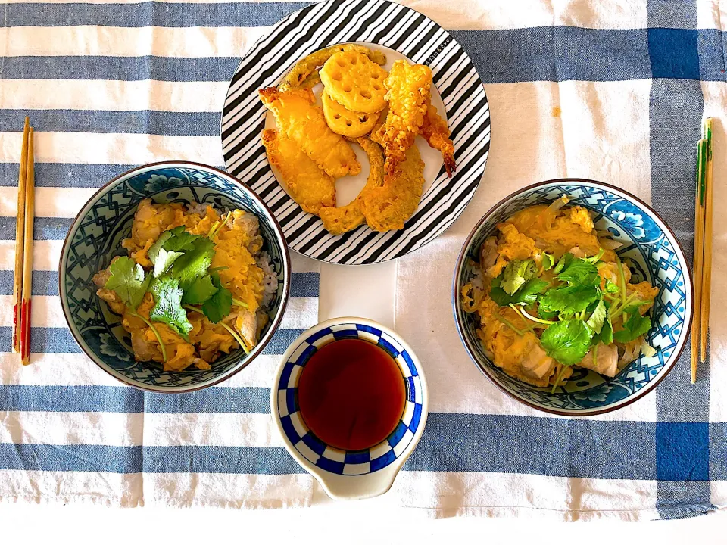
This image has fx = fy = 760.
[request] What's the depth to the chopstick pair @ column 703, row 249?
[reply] 69.4 cm
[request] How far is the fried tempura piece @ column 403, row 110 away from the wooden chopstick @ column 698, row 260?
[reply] 30.1 cm
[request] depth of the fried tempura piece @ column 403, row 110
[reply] 66.3 cm
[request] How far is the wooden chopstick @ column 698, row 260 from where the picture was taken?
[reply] 69.3 cm
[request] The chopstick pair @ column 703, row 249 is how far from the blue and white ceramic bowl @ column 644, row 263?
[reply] 9.1 cm
